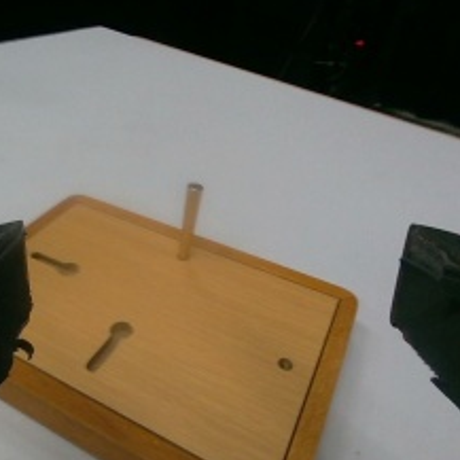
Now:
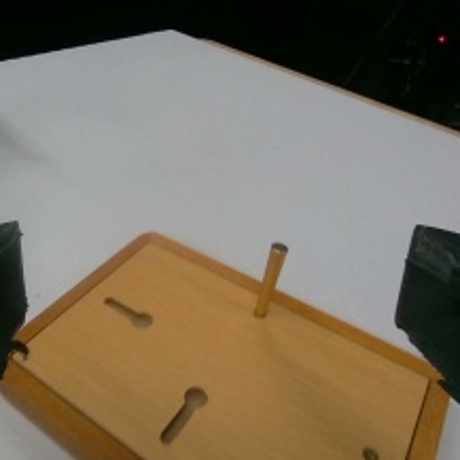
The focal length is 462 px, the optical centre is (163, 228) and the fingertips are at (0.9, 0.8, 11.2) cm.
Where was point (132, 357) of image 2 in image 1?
[58, 301]
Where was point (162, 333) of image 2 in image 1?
[88, 279]
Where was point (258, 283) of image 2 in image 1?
[180, 231]
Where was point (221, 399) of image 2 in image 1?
[146, 330]
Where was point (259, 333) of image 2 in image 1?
[183, 273]
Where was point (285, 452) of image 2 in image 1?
[206, 368]
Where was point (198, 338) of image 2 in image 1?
[123, 280]
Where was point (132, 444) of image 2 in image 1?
[58, 373]
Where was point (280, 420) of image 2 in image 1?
[203, 343]
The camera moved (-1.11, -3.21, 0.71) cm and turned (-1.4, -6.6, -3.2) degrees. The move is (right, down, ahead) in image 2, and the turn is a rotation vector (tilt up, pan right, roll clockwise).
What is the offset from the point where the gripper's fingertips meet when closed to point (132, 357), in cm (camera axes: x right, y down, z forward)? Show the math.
In image 1: (58, 301)
Lens distortion: small
With the camera's turn undone = (58, 301) rotated by (1.4, 6.6, 3.2) degrees = (110, 284)
Parallax in y = 284 − 357 = -73 px
Pixels from centre = 284 − 228 = 56 px
Depth = (focal length × move down − pixels from centre × move ahead) ÷ parallax = (462 × (-3.21) − 56 × 0.71) ÷ (-73) = (-1483.02 − 39.76) ÷ (-73) = -1522.78 ÷ (-73) = 20.9 cm
Right of the camera = (x − centre x) × depth ÷ focal length = (132 − 163) × 20.9 ÷ 462 = -1.4 cm
Down from the camera = (y − centre y) × depth ÷ focal length = (357 − 228) × 20.9 ÷ 462 = 5.8 cm
From the fingertips = (right, down, depth) − fingertips = (-1.4, 5.8, 20.9) − (0.9, 0.8, 11.2) = (-2.3, 5.0, 9.7) cm
Between the fingers? no
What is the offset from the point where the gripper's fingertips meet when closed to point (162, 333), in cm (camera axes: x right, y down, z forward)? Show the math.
In image 1: (88, 279)
Lens distortion: small
With the camera's turn undone = (88, 279) rotated by (1.4, 6.6, 3.2) degrees = (140, 264)
Parallax in y = 264 − 333 = -69 px
Pixels from centre = 264 − 228 = 36 px
Depth = (focal length × move down − pixels from centre × move ahead) ÷ parallax = (462 × (-3.21) − 36 × 0.71) ÷ (-69) = (-1483.02 − 25.56) ÷ (-69) = -1508.58 ÷ (-69) = 21.9 cm
Right of the camera = (x − centre x) × depth ÷ focal length = (162 − 163) × 21.9 ÷ 462 = 0.0 cm
Down from the camera = (y − centre y) × depth ÷ focal length = (333 − 228) × 21.9 ÷ 462 = 5.0 cm
From the fingertips = (right, down, depth) − fingertips = (0.0, 5.0, 21.9) − (0.9, 0.8, 11.2) = (-0.9, 4.2, 10.7) cm
Between the fingers? no
